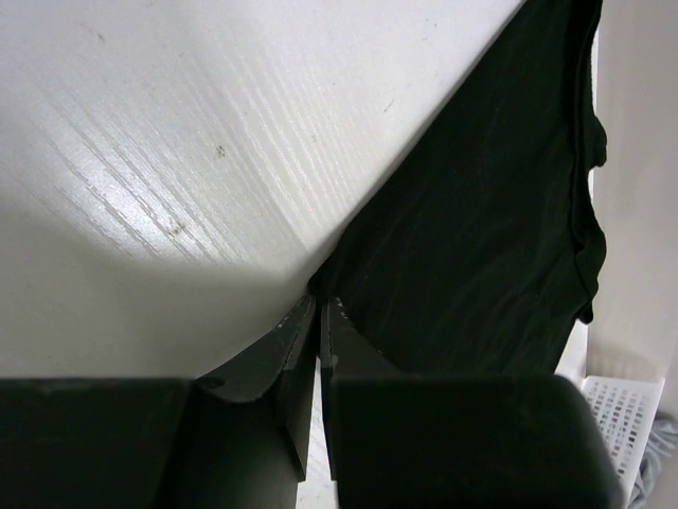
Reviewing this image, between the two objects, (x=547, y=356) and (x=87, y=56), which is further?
(x=547, y=356)

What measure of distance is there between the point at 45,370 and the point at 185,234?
45 millimetres

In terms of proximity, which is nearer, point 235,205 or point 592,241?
point 235,205

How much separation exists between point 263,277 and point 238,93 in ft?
0.183

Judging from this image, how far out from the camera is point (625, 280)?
0.559m

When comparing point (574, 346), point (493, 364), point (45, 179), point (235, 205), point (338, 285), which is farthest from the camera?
point (574, 346)

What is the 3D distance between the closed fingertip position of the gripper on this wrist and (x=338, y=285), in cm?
1.4

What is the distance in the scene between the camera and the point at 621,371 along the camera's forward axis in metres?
0.690

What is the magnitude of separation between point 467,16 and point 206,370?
0.188m

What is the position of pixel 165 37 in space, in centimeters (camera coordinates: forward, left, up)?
(9.6, 3.9, 5.2)

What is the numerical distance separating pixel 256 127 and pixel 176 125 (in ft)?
0.081

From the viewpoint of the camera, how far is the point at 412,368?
0.215 meters

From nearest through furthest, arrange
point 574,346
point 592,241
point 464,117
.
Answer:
point 464,117 < point 592,241 < point 574,346

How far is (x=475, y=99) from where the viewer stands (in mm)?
205

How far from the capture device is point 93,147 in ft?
0.297

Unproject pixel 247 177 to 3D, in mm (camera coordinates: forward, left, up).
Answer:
(121, 25, 24)

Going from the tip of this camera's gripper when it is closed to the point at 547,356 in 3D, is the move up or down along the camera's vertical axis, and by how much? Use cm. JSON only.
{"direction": "down", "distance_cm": 7.9}

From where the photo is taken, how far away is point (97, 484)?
0.029 metres

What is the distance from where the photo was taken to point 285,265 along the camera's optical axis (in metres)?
0.141

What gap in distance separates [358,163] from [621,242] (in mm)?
505

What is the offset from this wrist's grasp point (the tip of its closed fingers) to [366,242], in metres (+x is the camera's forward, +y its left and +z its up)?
(0.016, -0.019, 0.024)

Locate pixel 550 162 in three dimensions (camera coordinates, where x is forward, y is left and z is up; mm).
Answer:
(291, -156, 69)

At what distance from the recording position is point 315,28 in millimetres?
127

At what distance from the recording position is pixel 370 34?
145 millimetres

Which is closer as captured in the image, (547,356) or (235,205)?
(235,205)

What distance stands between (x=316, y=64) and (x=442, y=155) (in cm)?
8.6

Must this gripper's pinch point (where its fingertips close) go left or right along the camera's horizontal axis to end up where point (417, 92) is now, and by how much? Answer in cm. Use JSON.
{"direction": "right", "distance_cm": 4.1}
